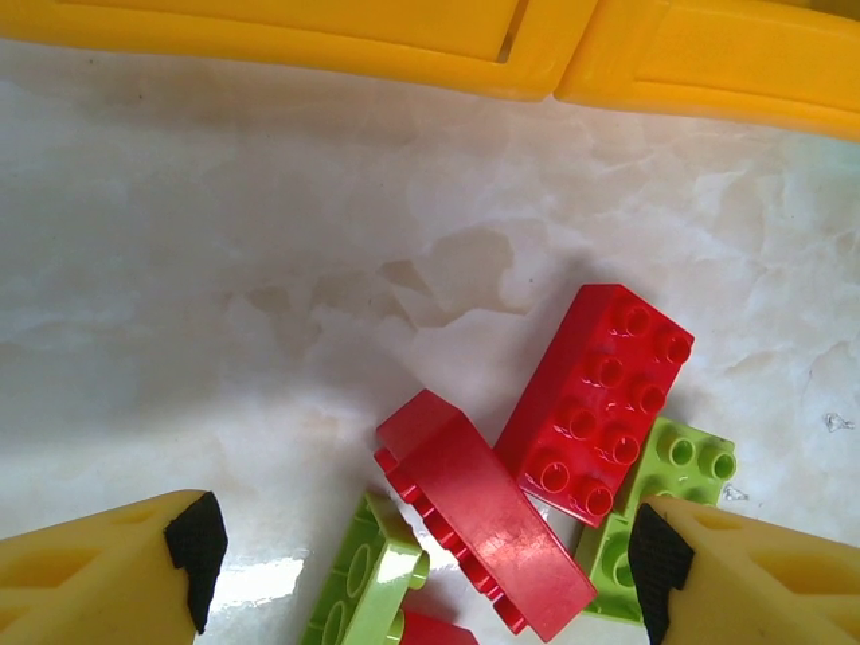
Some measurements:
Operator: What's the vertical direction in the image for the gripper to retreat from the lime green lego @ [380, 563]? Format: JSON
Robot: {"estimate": "up"}
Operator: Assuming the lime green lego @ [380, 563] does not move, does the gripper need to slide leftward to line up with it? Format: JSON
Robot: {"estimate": true}
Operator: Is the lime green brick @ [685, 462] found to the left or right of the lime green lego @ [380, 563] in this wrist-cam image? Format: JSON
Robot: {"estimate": "right"}
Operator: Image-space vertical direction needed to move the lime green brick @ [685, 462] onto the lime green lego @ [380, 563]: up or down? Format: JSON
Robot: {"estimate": "down"}
